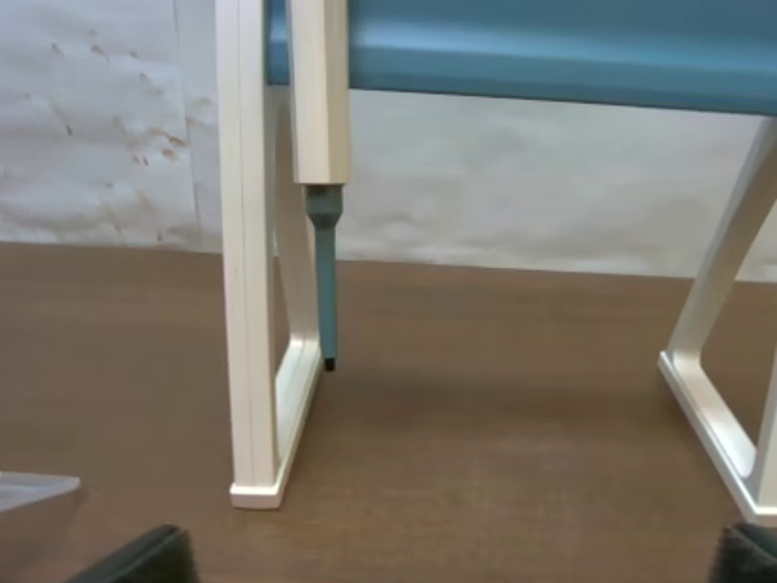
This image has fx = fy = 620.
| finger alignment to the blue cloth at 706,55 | Right by 107 mm; up by 57 mm |
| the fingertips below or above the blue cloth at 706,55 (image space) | Below |
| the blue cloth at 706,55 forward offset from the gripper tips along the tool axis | 226 mm |
